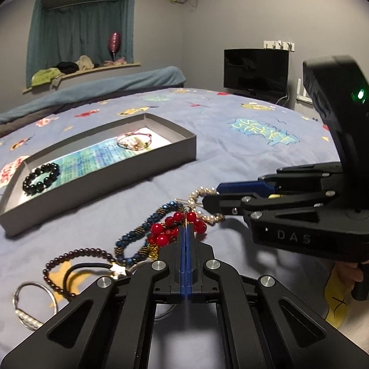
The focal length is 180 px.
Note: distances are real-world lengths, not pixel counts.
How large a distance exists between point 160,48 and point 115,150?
8.285ft

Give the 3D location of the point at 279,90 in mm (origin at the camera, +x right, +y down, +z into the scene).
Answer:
(787, -782, 1145)

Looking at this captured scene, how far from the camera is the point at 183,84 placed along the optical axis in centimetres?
124.1

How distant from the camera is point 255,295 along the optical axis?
62mm

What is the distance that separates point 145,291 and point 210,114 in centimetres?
47.9

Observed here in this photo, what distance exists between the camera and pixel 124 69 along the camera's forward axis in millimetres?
1880

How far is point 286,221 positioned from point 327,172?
0.07m

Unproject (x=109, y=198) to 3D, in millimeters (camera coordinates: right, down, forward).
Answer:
(-85, 16, 186)

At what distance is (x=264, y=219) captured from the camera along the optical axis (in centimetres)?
9.0

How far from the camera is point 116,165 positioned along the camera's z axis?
0.606ft

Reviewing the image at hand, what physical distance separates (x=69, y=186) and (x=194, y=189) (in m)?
0.14

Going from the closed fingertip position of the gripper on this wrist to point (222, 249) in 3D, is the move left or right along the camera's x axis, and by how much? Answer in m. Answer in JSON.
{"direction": "right", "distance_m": 0.029}

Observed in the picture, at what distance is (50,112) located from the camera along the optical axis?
809 millimetres

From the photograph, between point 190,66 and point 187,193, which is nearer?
point 187,193

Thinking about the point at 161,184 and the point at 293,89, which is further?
the point at 293,89

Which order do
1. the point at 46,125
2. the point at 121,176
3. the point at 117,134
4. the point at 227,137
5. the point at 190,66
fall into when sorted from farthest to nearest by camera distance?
the point at 190,66, the point at 46,125, the point at 117,134, the point at 227,137, the point at 121,176

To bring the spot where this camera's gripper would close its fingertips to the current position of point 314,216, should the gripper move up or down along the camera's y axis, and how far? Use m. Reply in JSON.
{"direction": "up", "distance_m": 0.021}

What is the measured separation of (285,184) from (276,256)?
0.211 feet

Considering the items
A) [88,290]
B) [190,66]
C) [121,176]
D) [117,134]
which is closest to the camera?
[88,290]

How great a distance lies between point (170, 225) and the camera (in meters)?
0.14

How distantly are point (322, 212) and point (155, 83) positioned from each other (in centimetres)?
132.2

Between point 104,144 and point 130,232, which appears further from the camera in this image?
point 104,144

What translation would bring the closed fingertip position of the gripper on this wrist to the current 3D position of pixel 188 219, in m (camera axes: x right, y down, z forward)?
(0.002, -0.009, 0.010)

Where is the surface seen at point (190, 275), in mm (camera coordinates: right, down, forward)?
(3, 43, 74)

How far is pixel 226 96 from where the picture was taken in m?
0.80

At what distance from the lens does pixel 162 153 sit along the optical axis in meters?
0.21

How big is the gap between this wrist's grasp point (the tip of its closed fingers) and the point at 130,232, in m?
0.05
